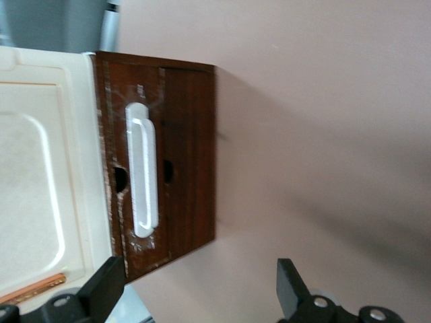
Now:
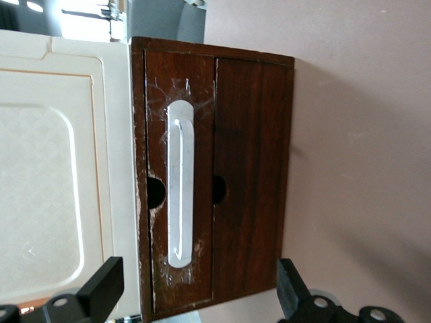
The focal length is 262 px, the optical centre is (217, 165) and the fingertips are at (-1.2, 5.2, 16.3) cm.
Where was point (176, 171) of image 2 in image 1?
[138, 160]
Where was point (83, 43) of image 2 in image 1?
[47, 55]
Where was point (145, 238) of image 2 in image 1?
[116, 218]
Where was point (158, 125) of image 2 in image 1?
[120, 124]
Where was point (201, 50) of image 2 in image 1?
[148, 62]
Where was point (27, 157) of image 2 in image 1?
[3, 161]
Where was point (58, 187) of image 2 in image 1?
[35, 185]
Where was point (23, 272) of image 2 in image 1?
[8, 266]
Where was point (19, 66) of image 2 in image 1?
out of view
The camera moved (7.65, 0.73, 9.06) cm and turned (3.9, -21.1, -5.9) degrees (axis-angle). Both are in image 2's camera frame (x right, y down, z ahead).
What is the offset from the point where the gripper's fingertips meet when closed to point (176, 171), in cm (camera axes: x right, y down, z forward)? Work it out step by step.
Match in image 1: (138, 160)
Lens distortion: small
With the camera's turn undone = (138, 160) rotated by (-3.9, 21.1, 5.9) degrees = (237, 175)
Parallax in x = 237 − 176 = 61 px
Pixels from centre = 237 − 217 = 20 px
Depth = (focal length × move right − pixels from centre × move ahead) / parallax = (262 × 7.65 − 20 × 9.06) / 61 = (2004.3 − 181.2) / 61 = 1823.1 / 61 = 29.9 cm
Right of the camera = (x − centre x) × depth / focal length = (176 − 217) × 29.9 / 262 = -4.7 cm
Down from the camera = (y − centre y) × depth / focal length = (171 − 165) × 29.9 / 262 = 0.7 cm
From the fingertips = (right, down, depth) − fingertips = (-4.7, 0.7, 29.9) − (-1.2, 5.2, 16.3) = (-3.5, -4.5, 13.6) cm
If I closed now, would that point be between the fingertips? no
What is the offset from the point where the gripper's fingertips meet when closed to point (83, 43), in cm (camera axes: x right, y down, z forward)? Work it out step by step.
Match in image 1: (47, 55)
Lens distortion: small
With the camera's turn undone = (47, 55) rotated by (-3.9, 21.1, 5.9) degrees = (173, 79)
Parallax in x = 173 − 83 = 90 px
Pixels from centre = 173 − 217 = -44 px
Depth = (focal length × move right − pixels from centre × move ahead) / parallax = (262 × 7.65 − (-44) × 9.06) / 90 = (2004.3 − (-398.64)) / 90 = 2402.94 / 90 = 26.7 cm
Right of the camera ≈ -13.8 cm
Down from the camera ≈ -12.6 cm
From the fingertips = (right, down, depth) − fingertips = (-13.8, -12.6, 26.7) − (-1.2, 5.2, 16.3) = (-12.6, -17.8, 10.4) cm
If I closed now, would that point be between the fingertips? no
